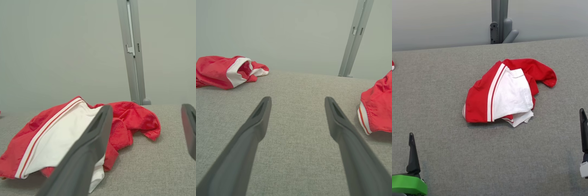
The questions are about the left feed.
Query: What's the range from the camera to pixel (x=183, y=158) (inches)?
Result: approx. 10.3 inches
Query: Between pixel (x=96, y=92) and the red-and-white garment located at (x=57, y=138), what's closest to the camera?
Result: the red-and-white garment located at (x=57, y=138)
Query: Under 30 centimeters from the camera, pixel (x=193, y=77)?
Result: nope
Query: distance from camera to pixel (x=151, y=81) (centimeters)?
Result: approx. 68.3 centimeters
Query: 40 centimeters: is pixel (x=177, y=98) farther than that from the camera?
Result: yep
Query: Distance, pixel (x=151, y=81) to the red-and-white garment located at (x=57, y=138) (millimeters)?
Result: approx. 501 millimeters
